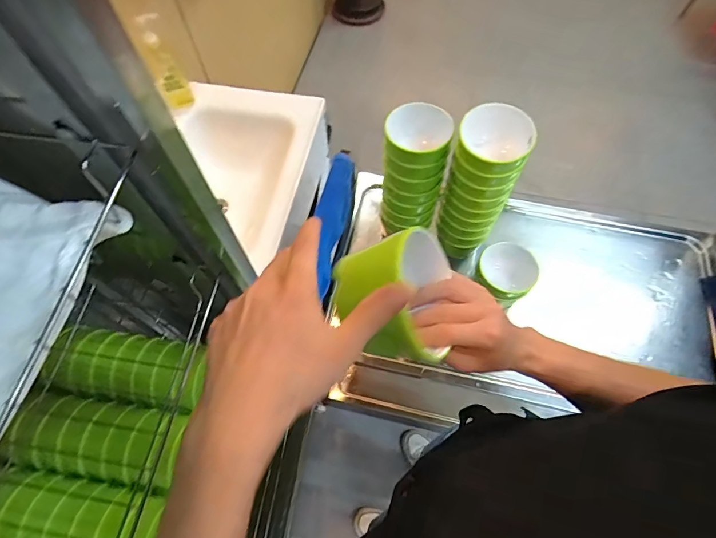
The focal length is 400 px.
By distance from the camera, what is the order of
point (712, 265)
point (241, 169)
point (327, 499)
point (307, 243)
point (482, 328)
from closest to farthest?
point (307, 243) < point (482, 328) < point (712, 265) < point (241, 169) < point (327, 499)

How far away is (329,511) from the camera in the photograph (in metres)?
1.270

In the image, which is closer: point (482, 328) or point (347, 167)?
point (482, 328)

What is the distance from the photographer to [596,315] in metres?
0.919

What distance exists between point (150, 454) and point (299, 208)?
66.4cm

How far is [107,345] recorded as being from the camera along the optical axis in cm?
63.6

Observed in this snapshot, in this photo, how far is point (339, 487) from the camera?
1.303 metres

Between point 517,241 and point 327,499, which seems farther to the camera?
point 327,499

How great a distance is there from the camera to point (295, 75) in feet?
7.962

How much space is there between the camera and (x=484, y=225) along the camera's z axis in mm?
732

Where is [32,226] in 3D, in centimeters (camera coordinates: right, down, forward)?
(-27.1, -3.6, 33.8)

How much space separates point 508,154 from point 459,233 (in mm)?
177

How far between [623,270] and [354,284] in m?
0.768

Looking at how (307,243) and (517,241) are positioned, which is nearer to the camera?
(307,243)

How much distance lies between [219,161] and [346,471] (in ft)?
3.376

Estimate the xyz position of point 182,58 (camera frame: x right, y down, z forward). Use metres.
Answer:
(-0.518, -0.619, 1.192)

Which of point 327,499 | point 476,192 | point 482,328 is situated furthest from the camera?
point 327,499

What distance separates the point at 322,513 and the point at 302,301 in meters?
1.265

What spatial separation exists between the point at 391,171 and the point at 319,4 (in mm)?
1835

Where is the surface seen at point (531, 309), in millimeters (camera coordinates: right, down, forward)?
(407, 95, 950)

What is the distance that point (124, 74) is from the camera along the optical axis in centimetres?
26.8

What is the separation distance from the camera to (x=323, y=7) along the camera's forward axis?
2069mm

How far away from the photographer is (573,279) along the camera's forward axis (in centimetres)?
89.9
